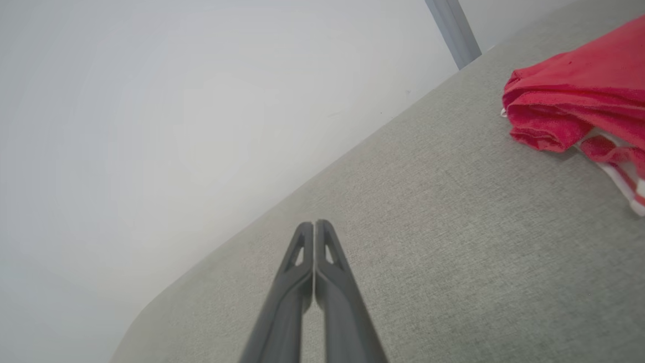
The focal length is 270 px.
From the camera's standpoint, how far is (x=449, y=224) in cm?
21.6

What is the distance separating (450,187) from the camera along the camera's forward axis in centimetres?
24.0

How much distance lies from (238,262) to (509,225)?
0.35 meters

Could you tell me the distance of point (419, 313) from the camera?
0.19 meters

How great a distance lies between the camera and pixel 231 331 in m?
0.30

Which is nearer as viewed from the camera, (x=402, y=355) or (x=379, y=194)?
(x=402, y=355)

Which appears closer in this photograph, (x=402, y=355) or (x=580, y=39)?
(x=402, y=355)

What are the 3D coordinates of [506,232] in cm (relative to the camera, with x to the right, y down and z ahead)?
(12.3, 3.4, 18.4)

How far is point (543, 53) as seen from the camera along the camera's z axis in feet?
0.93

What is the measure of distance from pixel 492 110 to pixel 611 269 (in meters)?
0.18

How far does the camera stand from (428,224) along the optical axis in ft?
0.75

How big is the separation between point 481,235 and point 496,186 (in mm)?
43

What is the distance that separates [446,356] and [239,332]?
0.722 ft

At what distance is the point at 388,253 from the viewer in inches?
9.26

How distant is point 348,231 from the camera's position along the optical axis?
0.29 m

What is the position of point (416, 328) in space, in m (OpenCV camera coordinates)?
(0.063, 0.098, 0.183)

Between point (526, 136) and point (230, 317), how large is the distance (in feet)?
1.16

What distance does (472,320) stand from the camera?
16.6 cm

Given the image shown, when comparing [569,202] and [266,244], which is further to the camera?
[266,244]

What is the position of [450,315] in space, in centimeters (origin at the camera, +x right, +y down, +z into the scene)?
(8.2, 8.6, 17.5)

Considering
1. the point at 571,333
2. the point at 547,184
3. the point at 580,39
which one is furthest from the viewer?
the point at 580,39

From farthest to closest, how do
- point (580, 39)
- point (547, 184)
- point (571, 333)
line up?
point (580, 39) > point (547, 184) > point (571, 333)

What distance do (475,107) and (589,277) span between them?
0.658 ft
